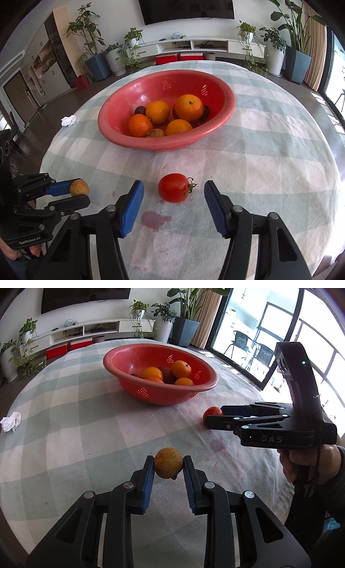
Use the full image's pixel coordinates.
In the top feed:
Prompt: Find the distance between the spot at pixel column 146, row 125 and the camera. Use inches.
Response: About 6.9 in

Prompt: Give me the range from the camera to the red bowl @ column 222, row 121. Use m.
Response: About 0.123 m

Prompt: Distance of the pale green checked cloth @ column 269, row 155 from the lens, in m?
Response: About 0.148 m

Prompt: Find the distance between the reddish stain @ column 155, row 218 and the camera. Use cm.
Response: About 13.0 cm

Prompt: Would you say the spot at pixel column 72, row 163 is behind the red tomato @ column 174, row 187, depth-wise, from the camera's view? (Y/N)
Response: Y

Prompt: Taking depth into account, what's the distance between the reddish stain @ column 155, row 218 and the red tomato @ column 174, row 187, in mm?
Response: About 45 mm

